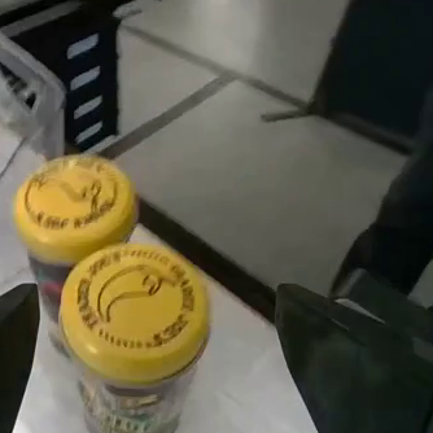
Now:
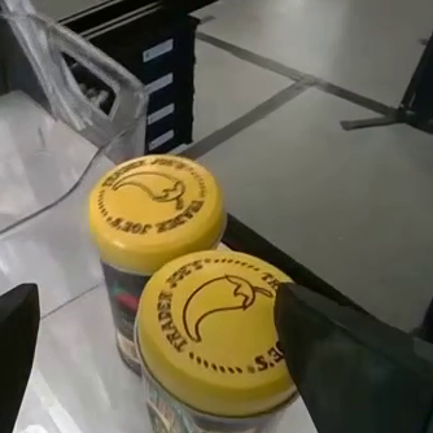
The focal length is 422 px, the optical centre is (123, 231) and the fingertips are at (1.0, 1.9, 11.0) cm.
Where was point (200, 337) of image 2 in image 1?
[110, 317]
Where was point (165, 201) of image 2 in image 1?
[83, 199]
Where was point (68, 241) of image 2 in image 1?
out of view
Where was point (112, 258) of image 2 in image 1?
[36, 251]
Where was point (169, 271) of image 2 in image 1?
[88, 262]
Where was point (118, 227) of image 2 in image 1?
[41, 222]
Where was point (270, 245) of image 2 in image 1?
[189, 234]
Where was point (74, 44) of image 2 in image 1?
out of view
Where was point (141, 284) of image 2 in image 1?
[65, 274]
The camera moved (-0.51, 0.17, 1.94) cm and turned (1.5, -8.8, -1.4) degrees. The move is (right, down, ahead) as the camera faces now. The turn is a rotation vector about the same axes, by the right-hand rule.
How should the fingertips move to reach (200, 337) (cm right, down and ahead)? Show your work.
Match in image 1: (110, 317)
Lens distortion: small
Corrected for the turn = (110, 317) rotated by (-1.5, 8.8, 1.4) degrees = (173, 330)
Shift in x = 173 - 200 = -27 px
Pixels from centre = 173 - 123 = 50 px
Depth = (focal length × move right - pixels from centre × move ahead) / shift = (422 × (-0.51) - 50 × 1.94) / (-27) = (-215.22 - 97) / (-27) = -312.22 / (-27) = 11.6 cm
Right of the camera = (x - centre x) × depth / focal length = (200 - 123) × 11.6 / 422 = 2.1 cm
Down from the camera = (y - centre y) × depth / focal length = (337 - 231) × 11.6 / 422 = 2.9 cm
From the fingertips = (right, down, depth) - fingertips = (2.1, 2.9, 11.6) - (1.0, 1.9, 11.0) = (1.1, 1.0, 0.6) cm
If I closed now, would that point be between the fingertips? maybe
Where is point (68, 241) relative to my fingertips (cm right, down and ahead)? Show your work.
Match in image 1: out of view, so can't triangulate
Depth by eye ≈ 28.4 cm
Right of the camera = (x - centre x) × depth / focal length = (68 - 123) × 28.4 / 422 = -3.7 cm
Down from the camera = (y - centre y) × depth / focal length = (241 - 231) × 28.4 / 422 = 0.7 cm
From the fingertips = (right, down, depth) - fingertips = (-3.7, 0.7, 28.4) - (1.0, 1.9, 11.0) = (-4.7, -1.2, 17.4) cm
If I closed now, would that point be between the fingertips? no
